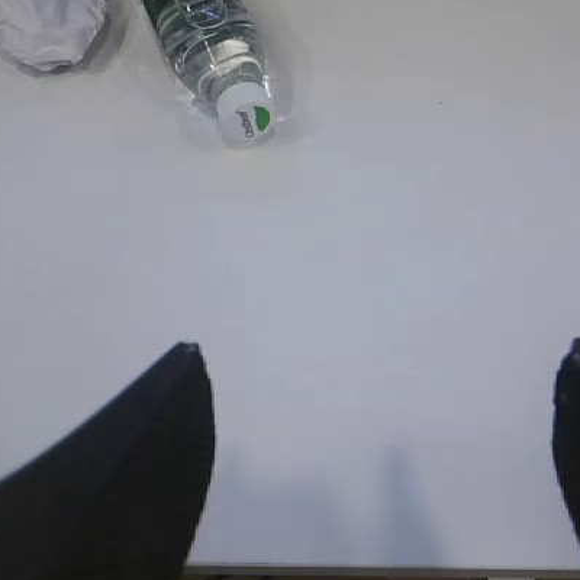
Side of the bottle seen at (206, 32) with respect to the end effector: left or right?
left
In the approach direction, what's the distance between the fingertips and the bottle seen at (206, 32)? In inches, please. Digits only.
13.3
